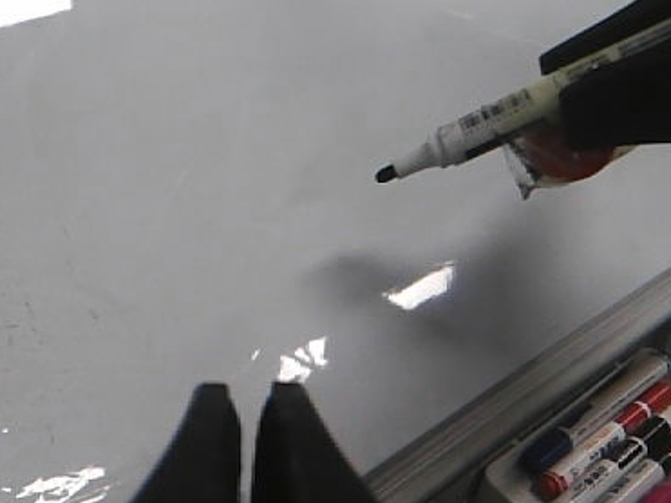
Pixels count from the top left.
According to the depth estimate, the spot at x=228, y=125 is 0.32 m from the camera.
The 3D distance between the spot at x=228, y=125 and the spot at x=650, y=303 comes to 0.24 m.
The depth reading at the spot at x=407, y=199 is 0.36 m.
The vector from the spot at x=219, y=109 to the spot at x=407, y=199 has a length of 0.09 m.
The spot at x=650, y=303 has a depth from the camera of 0.45 m.
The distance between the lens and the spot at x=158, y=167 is 0.30 m.
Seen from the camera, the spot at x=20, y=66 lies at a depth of 0.28 m.
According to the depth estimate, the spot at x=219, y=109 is 0.32 m from the camera.
